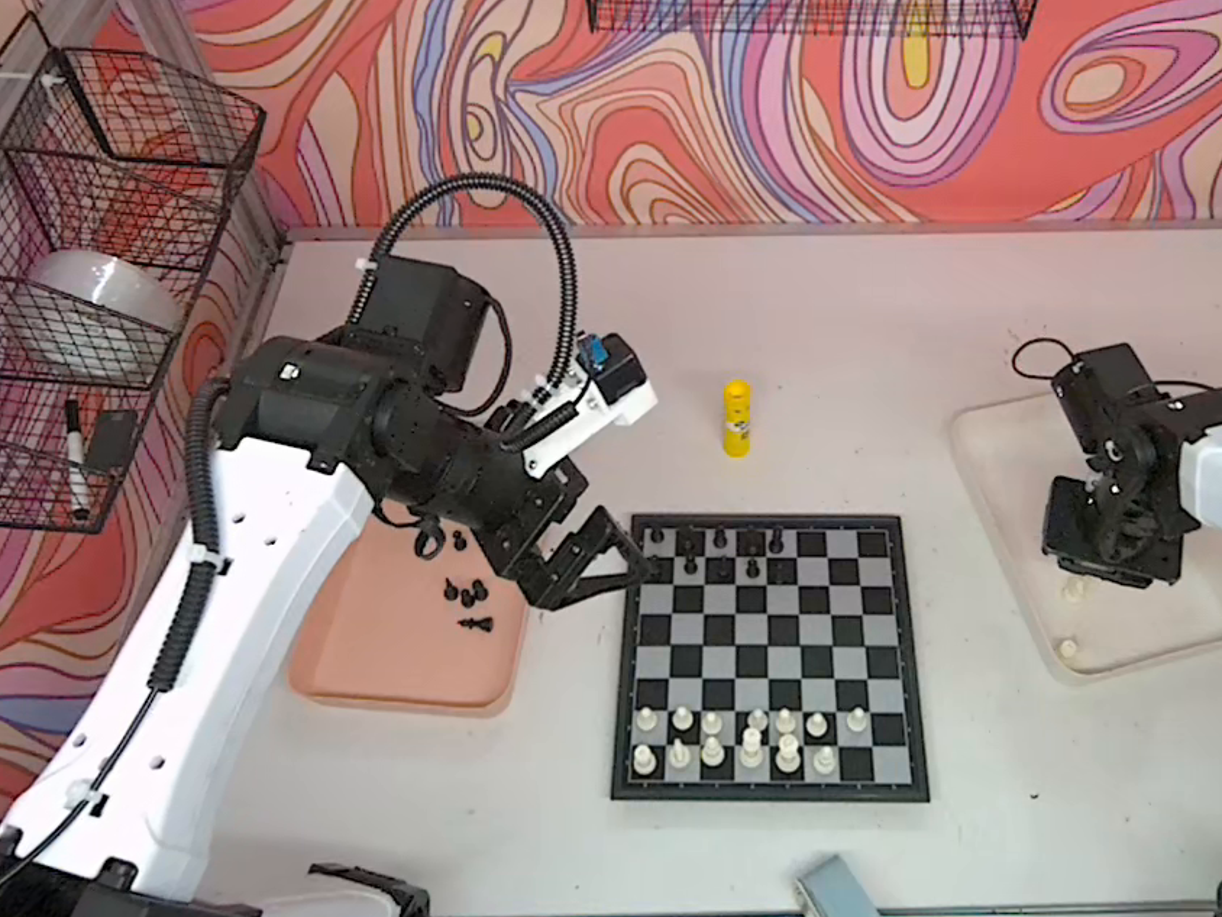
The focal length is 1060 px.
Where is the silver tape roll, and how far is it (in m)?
(109, 283), 0.753 m
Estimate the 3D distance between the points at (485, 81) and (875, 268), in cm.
49.0
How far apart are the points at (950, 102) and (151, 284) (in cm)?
79.6
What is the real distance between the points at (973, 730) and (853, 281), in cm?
53.6
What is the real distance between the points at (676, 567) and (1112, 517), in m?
0.376
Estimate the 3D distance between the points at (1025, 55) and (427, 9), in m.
0.620
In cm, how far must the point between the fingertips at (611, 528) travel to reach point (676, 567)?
24.4
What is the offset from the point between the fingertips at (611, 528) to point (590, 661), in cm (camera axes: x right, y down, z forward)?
-4.1, 15.2, 20.3
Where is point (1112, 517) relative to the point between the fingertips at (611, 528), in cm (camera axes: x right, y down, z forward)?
35.4, 0.2, 4.9
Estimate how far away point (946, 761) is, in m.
0.857
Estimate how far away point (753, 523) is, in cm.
96.1
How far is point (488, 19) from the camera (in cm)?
106.8
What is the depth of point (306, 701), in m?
0.870
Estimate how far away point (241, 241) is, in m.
1.221
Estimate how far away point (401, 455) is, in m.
0.519
